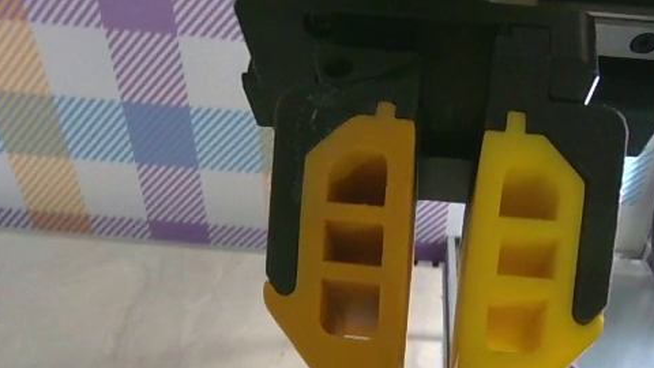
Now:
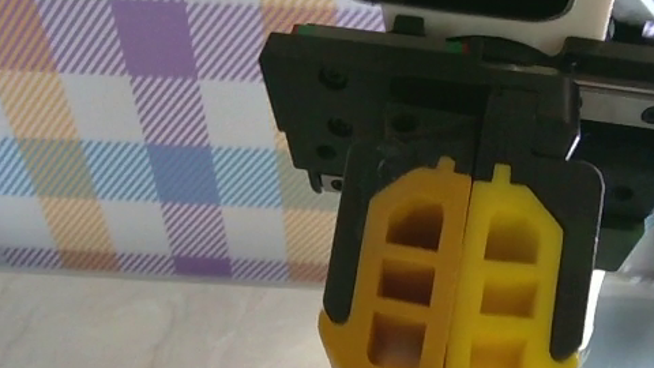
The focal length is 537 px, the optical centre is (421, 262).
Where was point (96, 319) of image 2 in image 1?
[66, 280]
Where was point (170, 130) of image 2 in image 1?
[148, 88]
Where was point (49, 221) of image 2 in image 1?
[19, 180]
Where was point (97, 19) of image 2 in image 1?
out of view
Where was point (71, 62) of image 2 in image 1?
[43, 11]
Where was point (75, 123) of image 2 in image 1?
[47, 77]
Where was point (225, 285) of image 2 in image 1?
[202, 250]
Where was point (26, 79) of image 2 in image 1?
out of view
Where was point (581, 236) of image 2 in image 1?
moved
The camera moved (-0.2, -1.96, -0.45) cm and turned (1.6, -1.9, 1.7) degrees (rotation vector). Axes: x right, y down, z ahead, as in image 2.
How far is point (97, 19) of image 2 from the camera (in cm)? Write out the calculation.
Match in image 1: out of view, so can't triangulate
Depth ≈ 63.0 cm
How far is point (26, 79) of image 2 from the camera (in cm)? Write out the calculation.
Match in image 1: out of view, so can't triangulate
Depth ≈ 67.0 cm
